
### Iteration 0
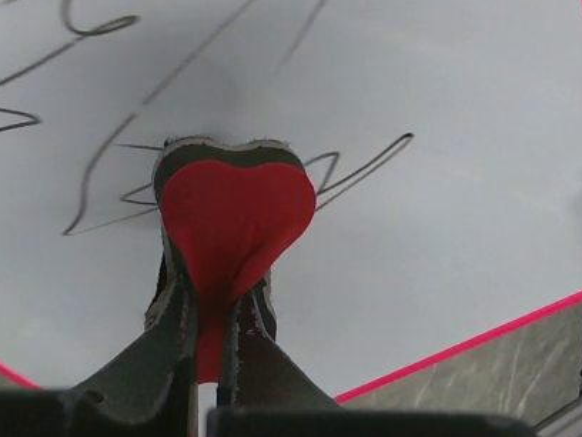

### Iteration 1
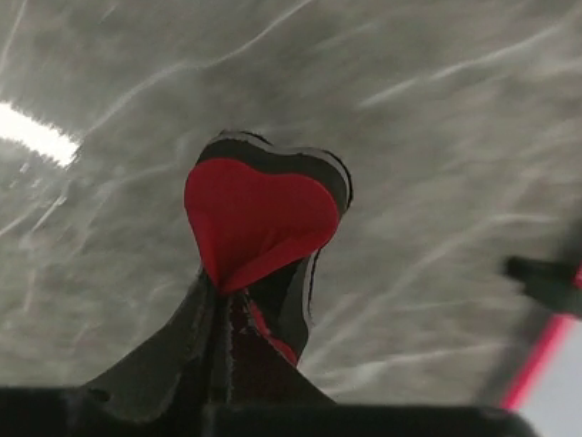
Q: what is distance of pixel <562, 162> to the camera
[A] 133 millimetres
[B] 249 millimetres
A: B
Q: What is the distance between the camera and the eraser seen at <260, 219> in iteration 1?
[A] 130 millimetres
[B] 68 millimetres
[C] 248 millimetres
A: A
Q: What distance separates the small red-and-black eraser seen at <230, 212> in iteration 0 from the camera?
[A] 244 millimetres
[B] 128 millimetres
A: B
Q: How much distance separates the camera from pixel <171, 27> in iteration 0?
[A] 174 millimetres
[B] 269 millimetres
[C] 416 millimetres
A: A
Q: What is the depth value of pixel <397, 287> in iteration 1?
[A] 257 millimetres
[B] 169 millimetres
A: A
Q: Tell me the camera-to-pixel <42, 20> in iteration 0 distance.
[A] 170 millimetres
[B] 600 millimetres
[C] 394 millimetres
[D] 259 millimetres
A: A
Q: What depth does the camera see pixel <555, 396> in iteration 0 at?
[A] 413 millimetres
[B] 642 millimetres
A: B
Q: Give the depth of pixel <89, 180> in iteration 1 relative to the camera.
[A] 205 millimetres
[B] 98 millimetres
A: A
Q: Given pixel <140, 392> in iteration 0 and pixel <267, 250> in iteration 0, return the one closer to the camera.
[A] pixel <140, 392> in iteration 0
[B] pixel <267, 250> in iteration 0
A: A
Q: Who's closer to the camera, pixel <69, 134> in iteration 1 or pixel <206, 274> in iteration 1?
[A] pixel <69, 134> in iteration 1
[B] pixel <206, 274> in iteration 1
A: B
